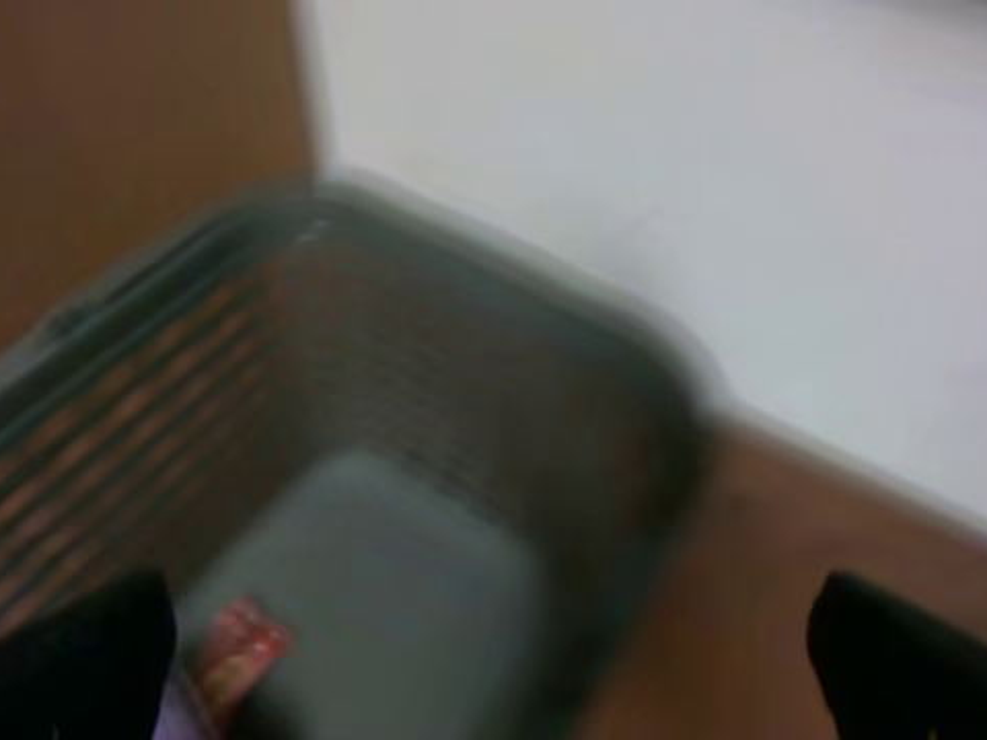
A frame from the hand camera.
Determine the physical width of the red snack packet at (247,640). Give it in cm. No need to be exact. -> 4 cm
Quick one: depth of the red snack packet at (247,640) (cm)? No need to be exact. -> 47 cm
